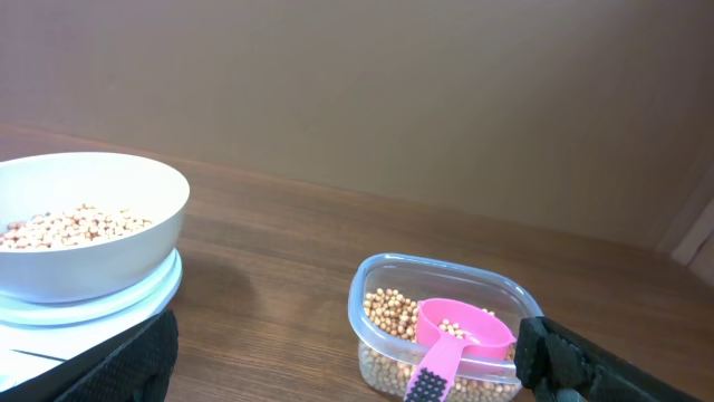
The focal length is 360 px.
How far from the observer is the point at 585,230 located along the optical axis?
63.8cm

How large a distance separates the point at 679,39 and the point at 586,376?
0.652 metres

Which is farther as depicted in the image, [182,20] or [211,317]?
[182,20]

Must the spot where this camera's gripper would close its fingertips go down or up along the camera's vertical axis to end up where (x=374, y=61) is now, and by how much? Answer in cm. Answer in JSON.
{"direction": "up", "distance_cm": 24.5}

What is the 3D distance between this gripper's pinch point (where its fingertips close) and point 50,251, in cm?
22.8

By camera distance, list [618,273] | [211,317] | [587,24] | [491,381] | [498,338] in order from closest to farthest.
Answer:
1. [491,381]
2. [498,338]
3. [211,317]
4. [587,24]
5. [618,273]

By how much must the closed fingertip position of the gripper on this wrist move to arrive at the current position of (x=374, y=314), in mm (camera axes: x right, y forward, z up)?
(19, 226, -66)

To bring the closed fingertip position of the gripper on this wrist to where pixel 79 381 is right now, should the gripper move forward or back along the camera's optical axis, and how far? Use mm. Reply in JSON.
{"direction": "back", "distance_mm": 34}

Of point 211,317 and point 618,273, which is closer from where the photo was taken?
point 211,317

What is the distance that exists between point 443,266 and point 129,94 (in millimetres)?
579

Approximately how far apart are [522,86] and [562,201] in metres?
0.215

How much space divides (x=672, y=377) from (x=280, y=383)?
0.391 m

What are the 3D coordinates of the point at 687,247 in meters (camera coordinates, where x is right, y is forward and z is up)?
(0.575, 0.616, -0.080)

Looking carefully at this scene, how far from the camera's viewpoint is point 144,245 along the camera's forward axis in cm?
26.7

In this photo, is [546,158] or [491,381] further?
[546,158]

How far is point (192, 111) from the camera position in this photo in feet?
1.980

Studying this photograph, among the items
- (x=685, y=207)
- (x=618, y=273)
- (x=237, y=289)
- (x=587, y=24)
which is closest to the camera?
(x=237, y=289)

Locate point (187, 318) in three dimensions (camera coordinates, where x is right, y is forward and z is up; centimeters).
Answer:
(-14.9, 32.5, -10.7)

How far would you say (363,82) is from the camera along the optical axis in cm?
56.2

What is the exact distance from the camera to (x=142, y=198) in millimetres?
369

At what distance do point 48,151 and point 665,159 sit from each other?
98.5 centimetres

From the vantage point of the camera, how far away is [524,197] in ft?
2.036

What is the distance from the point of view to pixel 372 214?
1.859 feet

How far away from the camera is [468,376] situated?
0.786ft

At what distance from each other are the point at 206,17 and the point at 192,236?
336mm

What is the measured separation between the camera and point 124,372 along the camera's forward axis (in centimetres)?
7.3

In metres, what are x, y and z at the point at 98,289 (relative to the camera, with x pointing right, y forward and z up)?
(-0.187, 0.263, -0.065)
